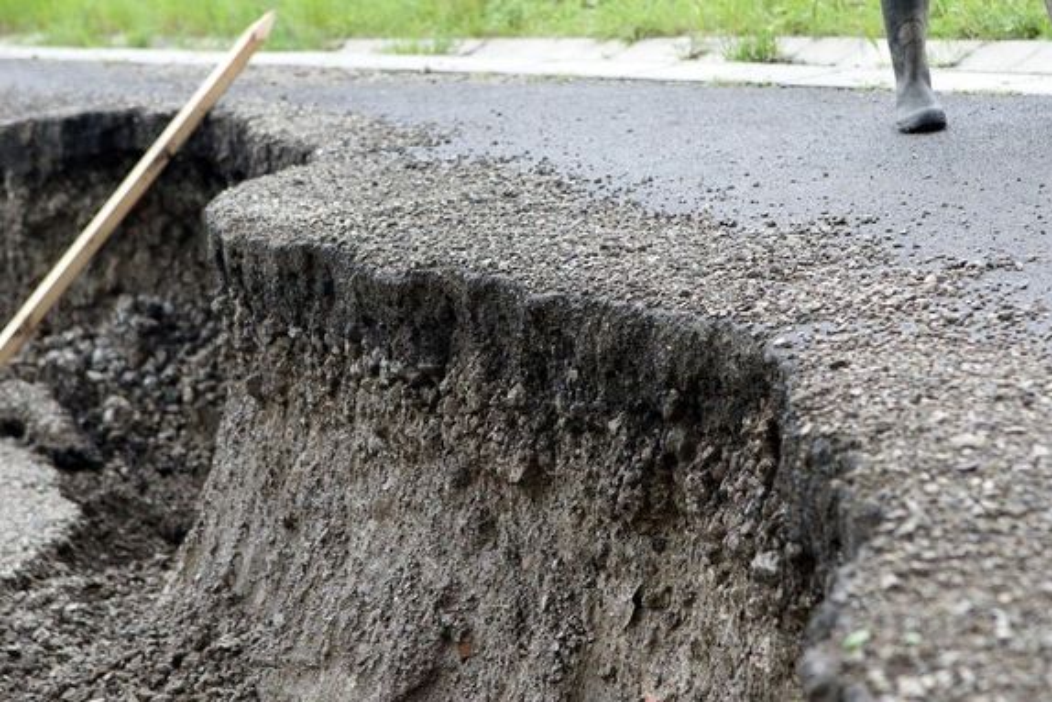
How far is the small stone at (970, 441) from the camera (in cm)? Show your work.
Edge pixels: (949, 440), (986, 440)
Physical size ≈ 6.3 cm
Size in the image = 986 - 949 = 37 px
Focal length ≈ 1650 px
Distance = focal length * physical size / size in the image = 1650 * 6.3 / 37 = 280.9 cm
